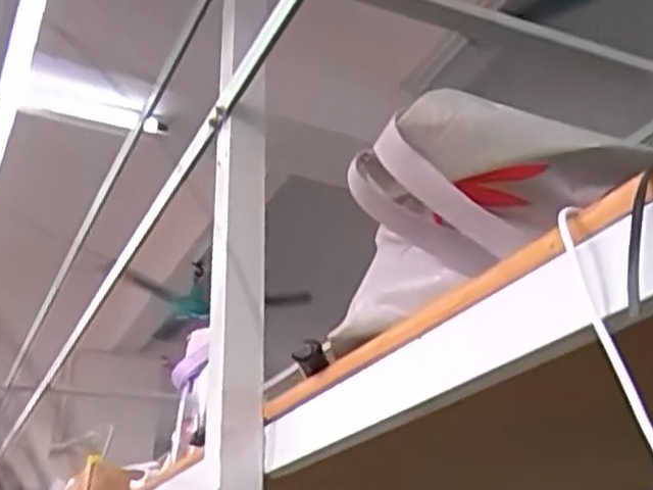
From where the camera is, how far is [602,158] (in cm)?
50.1

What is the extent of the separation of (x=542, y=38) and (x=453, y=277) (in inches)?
27.93

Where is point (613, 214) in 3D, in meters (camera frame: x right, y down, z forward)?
(0.132, -0.014, 0.363)

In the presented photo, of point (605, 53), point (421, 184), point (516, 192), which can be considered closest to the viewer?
point (421, 184)

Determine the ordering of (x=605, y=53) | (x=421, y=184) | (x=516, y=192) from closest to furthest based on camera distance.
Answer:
(x=421, y=184) → (x=516, y=192) → (x=605, y=53)

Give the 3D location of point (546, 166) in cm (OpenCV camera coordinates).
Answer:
(14.6, -5.2, 52.4)

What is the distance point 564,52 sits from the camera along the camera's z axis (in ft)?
3.793

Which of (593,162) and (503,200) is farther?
(503,200)

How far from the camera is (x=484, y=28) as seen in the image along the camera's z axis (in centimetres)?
118.3

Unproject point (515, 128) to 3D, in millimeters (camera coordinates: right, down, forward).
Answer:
(125, -77, 523)

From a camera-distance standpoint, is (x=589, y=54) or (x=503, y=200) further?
(x=589, y=54)

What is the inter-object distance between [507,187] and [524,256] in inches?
5.98

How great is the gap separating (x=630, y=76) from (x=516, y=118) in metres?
0.802

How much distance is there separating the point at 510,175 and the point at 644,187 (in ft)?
0.673

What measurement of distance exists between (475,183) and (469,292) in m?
0.117

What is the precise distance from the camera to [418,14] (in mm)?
1124

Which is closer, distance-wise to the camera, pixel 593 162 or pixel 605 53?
pixel 593 162

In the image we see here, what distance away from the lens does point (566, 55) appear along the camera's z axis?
45.56 inches

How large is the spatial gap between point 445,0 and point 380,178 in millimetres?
636

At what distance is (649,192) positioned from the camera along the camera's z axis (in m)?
0.344

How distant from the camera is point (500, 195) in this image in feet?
1.832

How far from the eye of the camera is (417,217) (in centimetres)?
51.6

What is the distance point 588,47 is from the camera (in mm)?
1140
